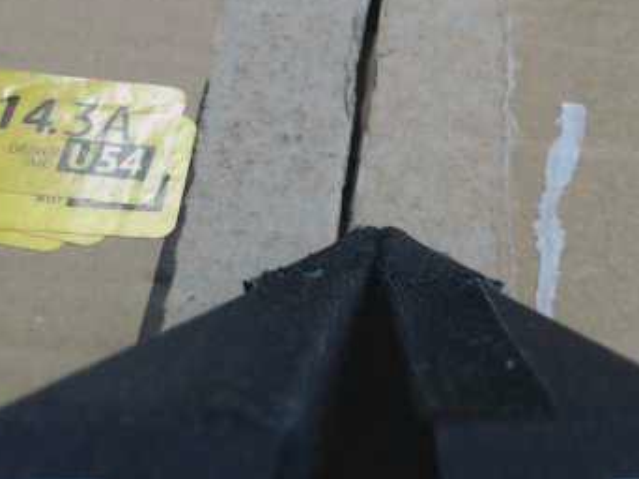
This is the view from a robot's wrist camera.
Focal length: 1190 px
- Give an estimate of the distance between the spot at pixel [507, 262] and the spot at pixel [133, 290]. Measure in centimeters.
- 5.4 centimeters.
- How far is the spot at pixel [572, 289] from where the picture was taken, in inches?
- 6.8 inches.
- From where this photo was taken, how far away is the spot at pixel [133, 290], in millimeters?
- 169 millimeters.
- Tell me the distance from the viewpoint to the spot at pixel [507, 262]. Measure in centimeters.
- 17.5 centimeters.
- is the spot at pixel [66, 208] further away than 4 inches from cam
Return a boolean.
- True
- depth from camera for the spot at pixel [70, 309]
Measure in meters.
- 0.166 meters.
